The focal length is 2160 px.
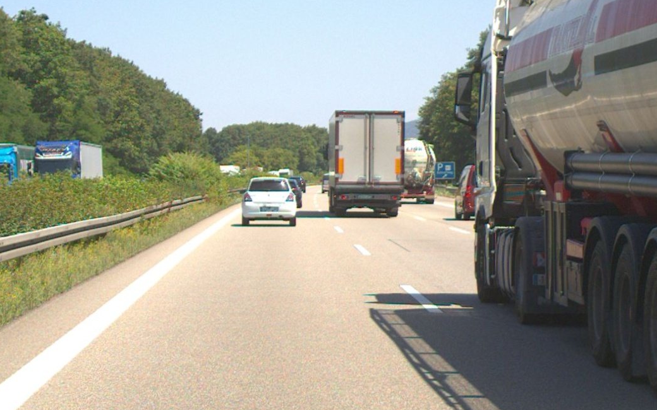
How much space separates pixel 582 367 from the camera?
17.5 metres

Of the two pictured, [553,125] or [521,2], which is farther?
[521,2]

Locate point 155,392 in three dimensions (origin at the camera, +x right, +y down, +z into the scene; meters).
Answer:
(-1.22, 1.31, 15.22)

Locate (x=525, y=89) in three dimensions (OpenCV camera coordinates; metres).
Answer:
(2.19, -1.28, 24.20)

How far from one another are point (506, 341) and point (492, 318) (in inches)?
125

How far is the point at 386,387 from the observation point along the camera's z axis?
15.7 meters

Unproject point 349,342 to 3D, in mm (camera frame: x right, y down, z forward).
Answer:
(189, 1245, 19793)

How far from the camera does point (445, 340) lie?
66.2 ft

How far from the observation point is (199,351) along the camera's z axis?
61.3 feet

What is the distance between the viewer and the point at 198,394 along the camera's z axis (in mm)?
15093

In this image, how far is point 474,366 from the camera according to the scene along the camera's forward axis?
57.3 feet

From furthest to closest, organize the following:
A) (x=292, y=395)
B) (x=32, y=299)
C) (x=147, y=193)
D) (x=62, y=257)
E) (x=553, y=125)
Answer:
(x=147, y=193)
(x=62, y=257)
(x=32, y=299)
(x=553, y=125)
(x=292, y=395)

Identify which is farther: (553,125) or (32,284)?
(32,284)

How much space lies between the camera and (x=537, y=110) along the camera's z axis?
73.5 feet

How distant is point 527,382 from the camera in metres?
16.1

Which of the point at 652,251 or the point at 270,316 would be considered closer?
the point at 652,251

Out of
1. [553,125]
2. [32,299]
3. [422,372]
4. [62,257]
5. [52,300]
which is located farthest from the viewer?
[62,257]

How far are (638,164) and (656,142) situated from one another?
352 millimetres

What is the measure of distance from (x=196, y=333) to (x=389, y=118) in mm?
59755

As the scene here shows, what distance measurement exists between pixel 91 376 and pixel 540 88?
7.55 metres

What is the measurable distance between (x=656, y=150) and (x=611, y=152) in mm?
1584

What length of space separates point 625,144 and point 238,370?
3774mm

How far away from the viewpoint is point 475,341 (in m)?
20.2
